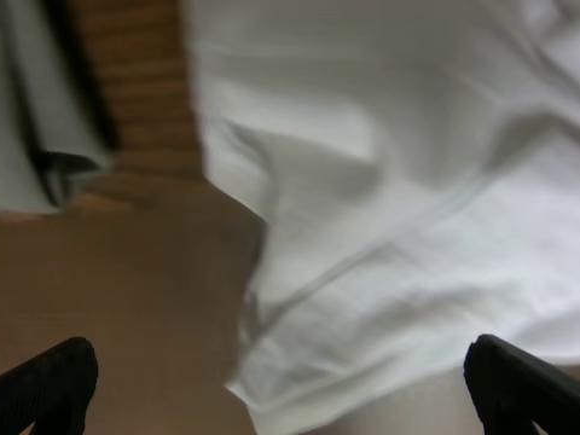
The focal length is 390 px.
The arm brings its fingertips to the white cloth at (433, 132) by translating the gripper 6.8 cm right, 3.0 cm up and 10.2 cm forward.
